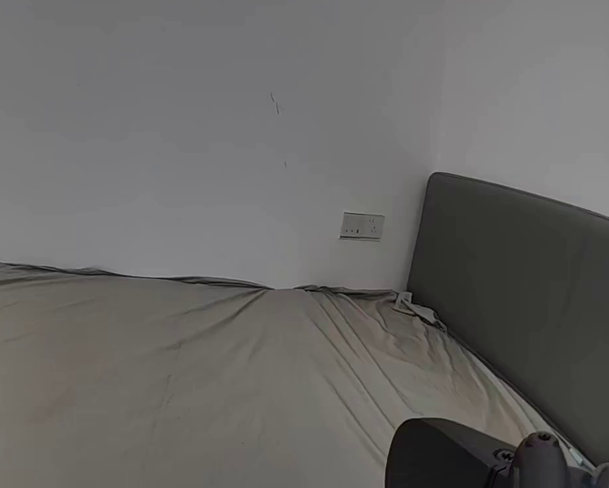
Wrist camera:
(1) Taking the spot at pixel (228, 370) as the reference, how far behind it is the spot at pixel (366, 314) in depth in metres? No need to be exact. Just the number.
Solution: 0.5
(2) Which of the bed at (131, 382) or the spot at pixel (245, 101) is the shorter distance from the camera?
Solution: bed at (131, 382)
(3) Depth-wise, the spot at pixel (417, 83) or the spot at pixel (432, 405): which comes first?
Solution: spot at pixel (432, 405)
